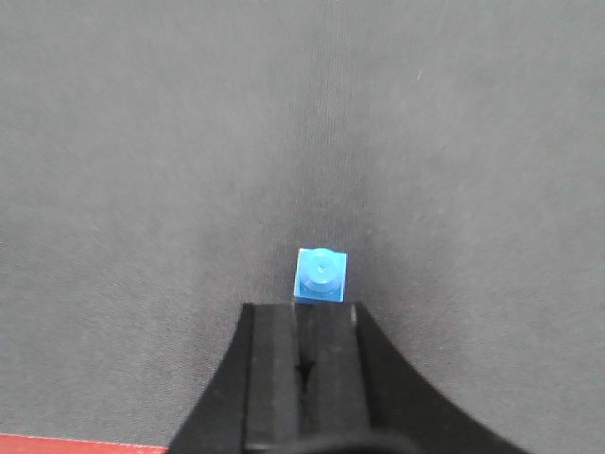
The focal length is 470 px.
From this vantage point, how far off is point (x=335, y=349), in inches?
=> The depth is 3.9 inches.
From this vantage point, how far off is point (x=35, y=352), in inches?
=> The depth is 12.2 inches.
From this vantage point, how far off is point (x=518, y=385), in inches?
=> The depth is 12.0 inches.
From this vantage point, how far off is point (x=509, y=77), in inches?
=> The depth is 15.0 inches.
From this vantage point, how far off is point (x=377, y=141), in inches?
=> The depth is 14.2 inches.
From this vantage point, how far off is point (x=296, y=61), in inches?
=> The depth is 15.2 inches.
